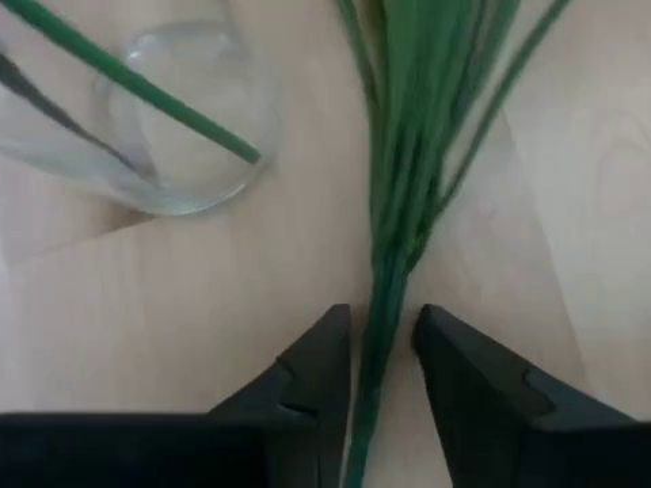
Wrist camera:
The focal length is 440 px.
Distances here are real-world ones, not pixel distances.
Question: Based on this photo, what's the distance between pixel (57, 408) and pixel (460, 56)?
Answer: About 12.2 cm.

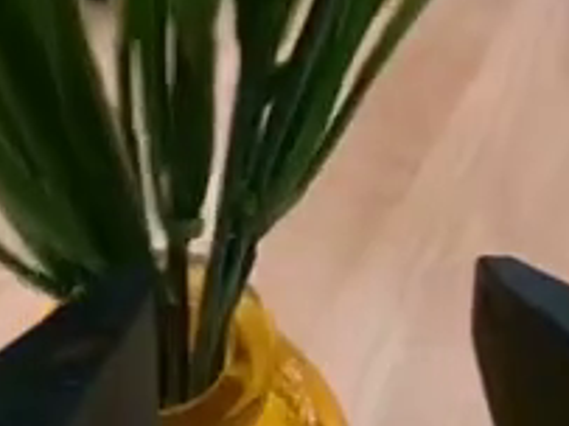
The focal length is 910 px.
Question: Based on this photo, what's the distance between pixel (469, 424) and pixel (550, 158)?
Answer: About 11.6 cm.

